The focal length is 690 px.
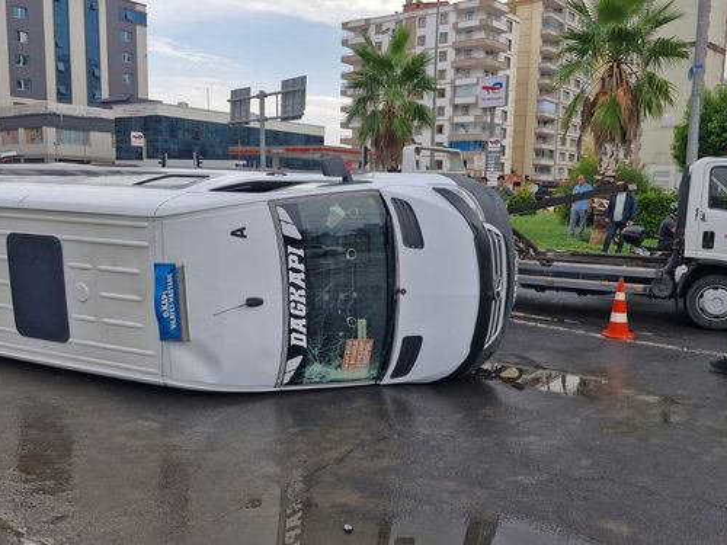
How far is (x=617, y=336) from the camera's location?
297 inches

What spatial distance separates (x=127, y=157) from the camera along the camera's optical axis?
75.2 metres

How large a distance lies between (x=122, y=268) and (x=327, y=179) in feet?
5.65

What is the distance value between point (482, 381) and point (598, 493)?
82.9 inches

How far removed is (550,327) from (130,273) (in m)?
4.95

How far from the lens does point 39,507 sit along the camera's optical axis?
3.59 metres

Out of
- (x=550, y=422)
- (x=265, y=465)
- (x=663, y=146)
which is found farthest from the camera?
(x=663, y=146)

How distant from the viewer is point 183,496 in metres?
3.72

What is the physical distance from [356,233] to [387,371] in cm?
114

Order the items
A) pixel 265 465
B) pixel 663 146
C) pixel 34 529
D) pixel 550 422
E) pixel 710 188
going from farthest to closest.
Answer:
pixel 663 146, pixel 710 188, pixel 550 422, pixel 265 465, pixel 34 529

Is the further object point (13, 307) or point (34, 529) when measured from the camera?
point (13, 307)

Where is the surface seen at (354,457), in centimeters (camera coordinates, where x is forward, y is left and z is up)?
(423, 6, -113)

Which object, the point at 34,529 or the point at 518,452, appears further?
the point at 518,452

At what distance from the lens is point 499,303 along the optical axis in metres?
5.57

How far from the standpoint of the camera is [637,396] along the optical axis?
5.51 m

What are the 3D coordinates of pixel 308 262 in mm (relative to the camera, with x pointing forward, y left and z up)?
(5050, 397, 74)

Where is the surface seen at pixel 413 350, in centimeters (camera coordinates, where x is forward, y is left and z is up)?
(540, -39, -62)

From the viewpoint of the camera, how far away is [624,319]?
7613 millimetres

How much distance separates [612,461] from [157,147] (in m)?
73.6

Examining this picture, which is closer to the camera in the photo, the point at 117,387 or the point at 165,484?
the point at 165,484

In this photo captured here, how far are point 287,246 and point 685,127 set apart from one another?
19349 millimetres

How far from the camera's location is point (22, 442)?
4.46 m

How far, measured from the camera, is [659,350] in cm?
699
